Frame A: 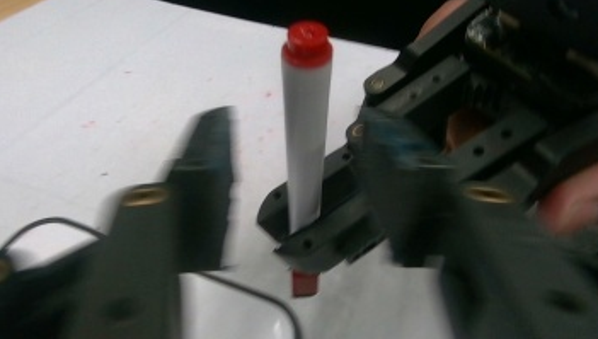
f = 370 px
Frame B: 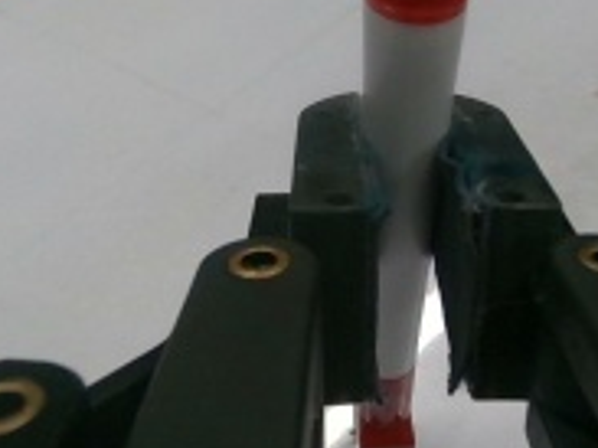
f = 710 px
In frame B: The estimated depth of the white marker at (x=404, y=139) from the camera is 3.8 in.
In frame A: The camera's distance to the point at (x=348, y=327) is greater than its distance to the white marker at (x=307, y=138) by 3.4 in.
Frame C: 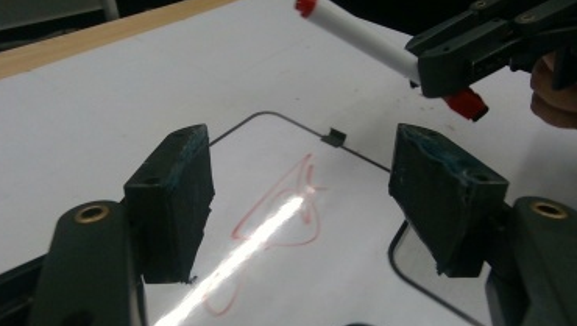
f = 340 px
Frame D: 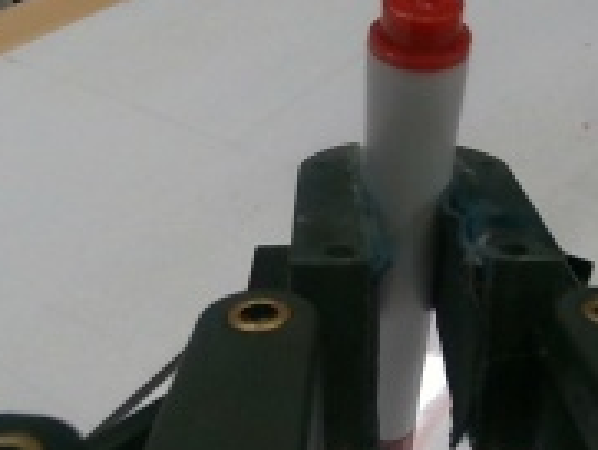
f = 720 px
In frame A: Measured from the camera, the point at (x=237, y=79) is 12.7 in away.
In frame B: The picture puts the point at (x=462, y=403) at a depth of 6.5 in.
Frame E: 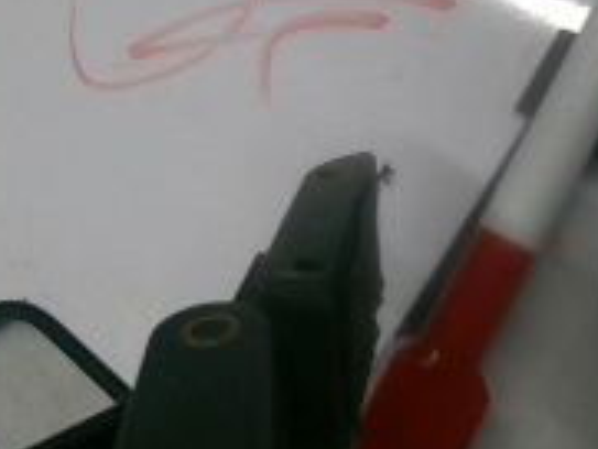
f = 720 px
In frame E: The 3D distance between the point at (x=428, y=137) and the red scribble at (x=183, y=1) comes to 2.6 in.
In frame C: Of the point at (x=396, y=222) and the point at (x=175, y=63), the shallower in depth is the point at (x=396, y=222).
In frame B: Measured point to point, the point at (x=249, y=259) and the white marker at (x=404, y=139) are 1.2 in apart.
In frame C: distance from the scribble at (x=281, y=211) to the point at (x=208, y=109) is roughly 5.4 in
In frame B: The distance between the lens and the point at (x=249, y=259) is 3.1 in.
